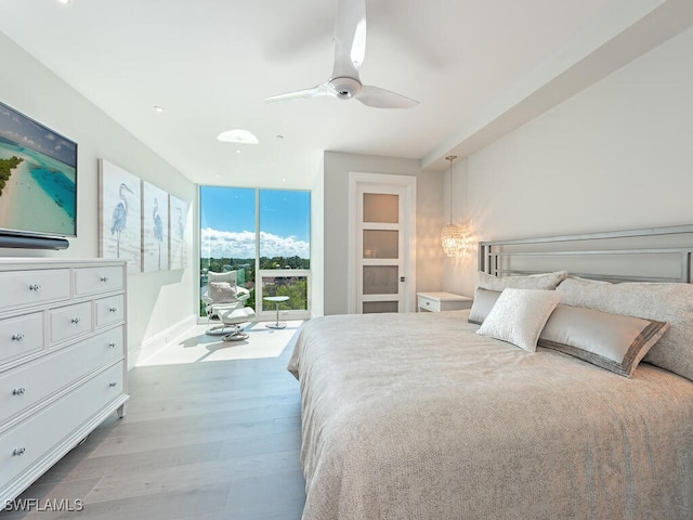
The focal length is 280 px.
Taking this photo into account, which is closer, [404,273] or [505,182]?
[505,182]

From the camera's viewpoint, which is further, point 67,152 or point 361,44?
point 67,152

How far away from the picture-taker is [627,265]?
6.07 ft

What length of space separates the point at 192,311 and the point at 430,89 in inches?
197

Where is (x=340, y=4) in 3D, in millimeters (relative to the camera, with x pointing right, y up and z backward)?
(-28, 1202, -1343)

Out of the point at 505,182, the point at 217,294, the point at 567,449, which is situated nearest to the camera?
the point at 567,449

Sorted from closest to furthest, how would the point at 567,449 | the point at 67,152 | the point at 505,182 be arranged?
the point at 567,449
the point at 67,152
the point at 505,182

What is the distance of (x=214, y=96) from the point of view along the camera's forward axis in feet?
7.88

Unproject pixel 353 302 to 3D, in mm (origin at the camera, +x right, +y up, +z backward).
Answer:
(93, -565, -3760)

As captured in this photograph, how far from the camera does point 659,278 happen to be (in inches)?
65.2

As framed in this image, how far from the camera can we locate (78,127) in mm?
2371

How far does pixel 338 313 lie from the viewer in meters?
3.71

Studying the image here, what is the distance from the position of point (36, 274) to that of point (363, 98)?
6.72 ft

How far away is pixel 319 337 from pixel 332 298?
1.83 metres

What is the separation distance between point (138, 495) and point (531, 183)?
3525 mm

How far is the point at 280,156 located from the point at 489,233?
278cm

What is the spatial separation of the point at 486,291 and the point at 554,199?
965 millimetres

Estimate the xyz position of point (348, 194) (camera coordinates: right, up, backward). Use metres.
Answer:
(0.02, 0.85, -3.70)

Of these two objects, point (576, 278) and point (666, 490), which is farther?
point (576, 278)

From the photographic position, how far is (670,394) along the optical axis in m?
1.14

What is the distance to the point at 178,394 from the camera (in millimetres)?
2555

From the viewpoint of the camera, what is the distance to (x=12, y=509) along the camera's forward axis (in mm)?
1384

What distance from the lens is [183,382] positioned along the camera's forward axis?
280cm
